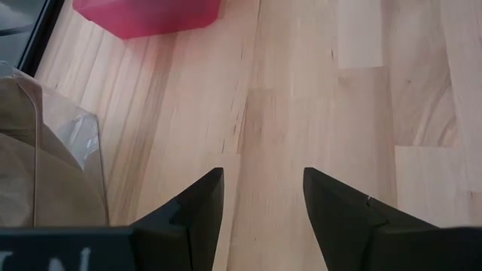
What is the fingertip distance to the red bin located at (131, 18)?
(A) 8.3 inches
(B) 12.6 inches
B
